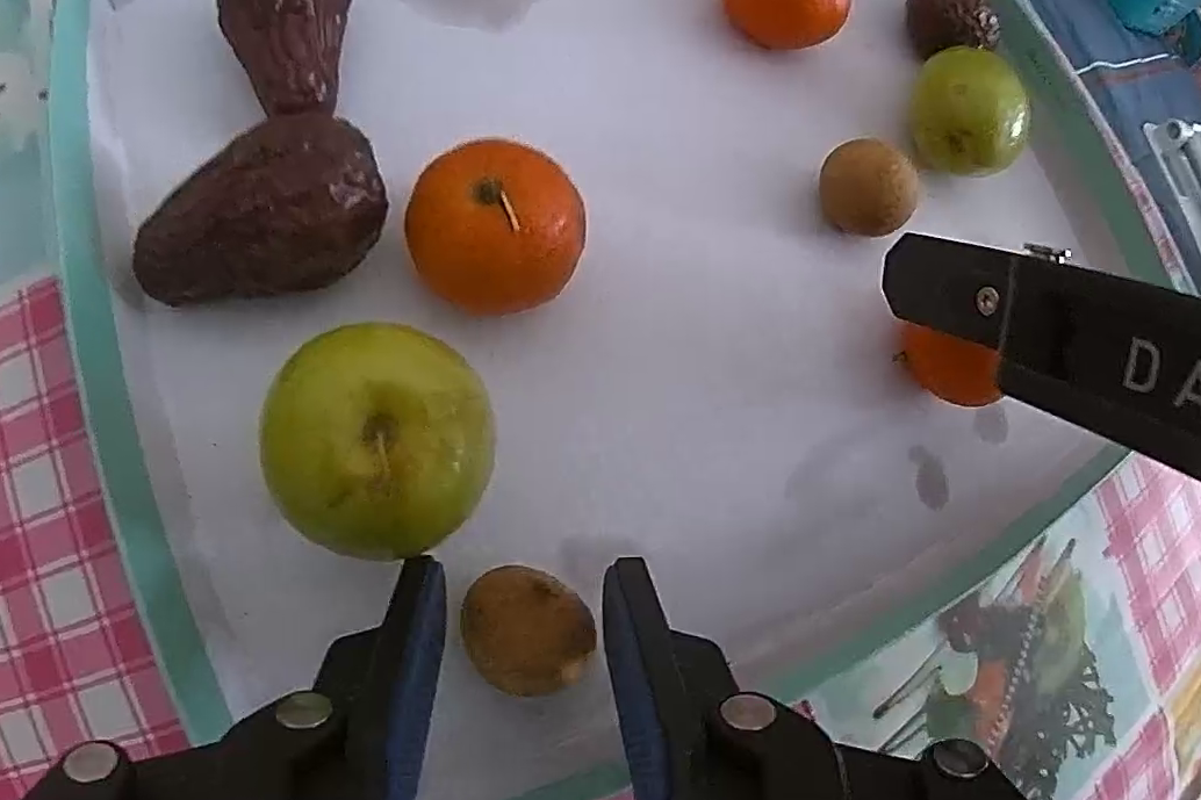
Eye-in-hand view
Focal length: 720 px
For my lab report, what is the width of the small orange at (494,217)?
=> 3.5 cm
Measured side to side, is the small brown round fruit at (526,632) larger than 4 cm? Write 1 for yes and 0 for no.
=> 0
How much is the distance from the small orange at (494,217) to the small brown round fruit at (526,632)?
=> 7.6 cm
